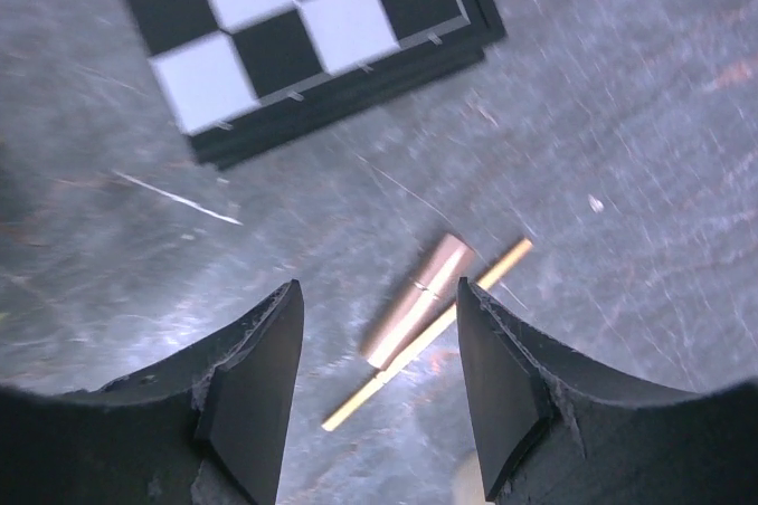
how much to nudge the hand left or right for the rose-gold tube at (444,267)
Around 0.033 m right.
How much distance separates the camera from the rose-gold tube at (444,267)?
It's roughly 0.250 m from the lens.
